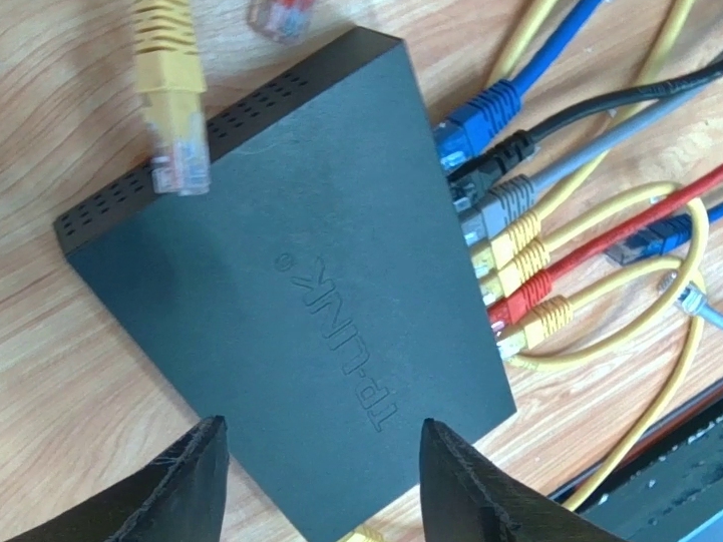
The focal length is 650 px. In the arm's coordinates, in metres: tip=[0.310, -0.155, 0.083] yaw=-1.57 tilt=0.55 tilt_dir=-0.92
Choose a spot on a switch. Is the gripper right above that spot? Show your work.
Switch: pixel (308, 289)
Going straight down, the gripper lands at: (248, 335)
Error right in the image ≈ 0.019 m
Error up in the image ≈ 0.011 m
Image right, in the arm's axes = (cos(yaw), sin(yaw)) = (cos(-1.57), sin(-1.57)) = (0.001, -1.000)
Image up, in the arm's axes = (-sin(yaw), cos(yaw)) = (1.000, 0.001)
Move = error right · image right + error up · image up = 0.019 · (0.001, -1.000) + 0.011 · (1.000, 0.001) = (0.011, -0.019) m
Goal = tip + move = (0.310, -0.155) + (0.011, -0.019) = (0.321, -0.174) m
Length of the move = √(0.011² + (-0.019)²) = 0.022 m
Lined up (within 0.02 m)? 0.022 ≥ 0.02, so no
